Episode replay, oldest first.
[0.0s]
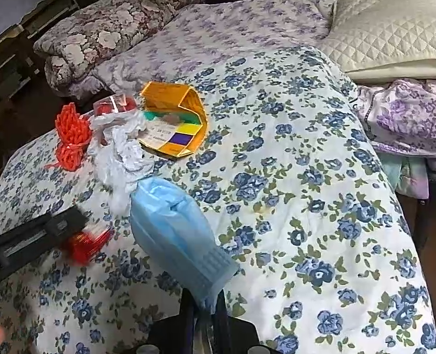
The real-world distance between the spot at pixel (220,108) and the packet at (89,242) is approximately 0.178m.
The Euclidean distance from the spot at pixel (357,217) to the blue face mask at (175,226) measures 0.120m.
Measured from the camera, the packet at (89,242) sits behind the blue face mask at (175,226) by 0.089m.
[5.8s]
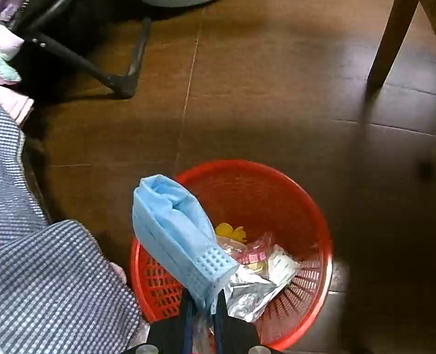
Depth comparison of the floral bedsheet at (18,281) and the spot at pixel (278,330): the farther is the spot at pixel (278,330).
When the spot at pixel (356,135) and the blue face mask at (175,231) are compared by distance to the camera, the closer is the blue face mask at (175,231).
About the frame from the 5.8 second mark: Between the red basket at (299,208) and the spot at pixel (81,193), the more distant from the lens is the spot at pixel (81,193).
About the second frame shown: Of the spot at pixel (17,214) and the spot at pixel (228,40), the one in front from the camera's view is the spot at pixel (17,214).
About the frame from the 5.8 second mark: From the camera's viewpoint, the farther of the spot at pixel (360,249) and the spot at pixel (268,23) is the spot at pixel (268,23).
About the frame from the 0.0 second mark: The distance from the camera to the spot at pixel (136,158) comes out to 0.241m.
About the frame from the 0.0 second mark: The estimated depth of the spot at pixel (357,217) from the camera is 0.166m.
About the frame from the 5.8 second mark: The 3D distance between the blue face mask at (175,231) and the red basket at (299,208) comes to 0.204m.
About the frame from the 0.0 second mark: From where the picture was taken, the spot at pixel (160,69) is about 0.760m away.
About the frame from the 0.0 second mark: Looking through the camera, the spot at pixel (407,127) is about 0.346m away.
